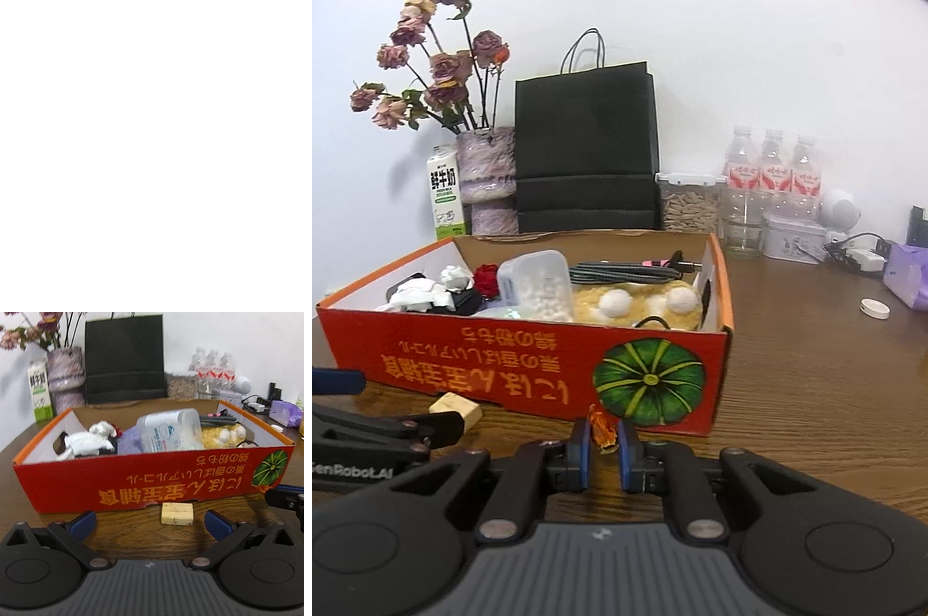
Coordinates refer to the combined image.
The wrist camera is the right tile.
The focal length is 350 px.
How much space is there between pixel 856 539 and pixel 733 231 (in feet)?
1.850

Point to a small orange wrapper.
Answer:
[603, 429]

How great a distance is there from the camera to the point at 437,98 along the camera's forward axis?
1.596 ft

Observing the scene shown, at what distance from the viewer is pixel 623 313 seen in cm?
25.3

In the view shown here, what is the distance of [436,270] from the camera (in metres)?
0.389

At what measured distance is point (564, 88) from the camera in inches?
21.22

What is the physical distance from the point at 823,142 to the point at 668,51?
351 mm

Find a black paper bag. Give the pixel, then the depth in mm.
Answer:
(587, 152), 575 mm

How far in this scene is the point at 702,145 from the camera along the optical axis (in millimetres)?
628

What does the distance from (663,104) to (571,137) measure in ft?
0.661

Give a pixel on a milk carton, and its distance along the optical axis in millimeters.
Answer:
(446, 194), 671 millimeters

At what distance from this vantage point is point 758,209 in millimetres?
560

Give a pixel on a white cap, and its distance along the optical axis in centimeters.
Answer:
(874, 308), 34.9 centimeters

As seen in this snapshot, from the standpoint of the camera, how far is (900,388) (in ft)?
0.732

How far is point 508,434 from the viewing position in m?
0.201

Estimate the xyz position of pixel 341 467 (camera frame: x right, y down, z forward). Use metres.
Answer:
(-0.096, 0.053, 0.084)

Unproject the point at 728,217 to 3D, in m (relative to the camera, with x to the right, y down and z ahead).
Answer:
(0.182, -0.155, 0.563)

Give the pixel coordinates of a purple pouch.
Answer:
(921, 278)

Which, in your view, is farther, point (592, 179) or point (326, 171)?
point (326, 171)

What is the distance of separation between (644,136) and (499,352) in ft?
1.562

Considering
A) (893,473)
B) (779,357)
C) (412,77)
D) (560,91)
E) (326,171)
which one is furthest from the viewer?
(326,171)

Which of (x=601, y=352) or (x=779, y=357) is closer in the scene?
(x=601, y=352)
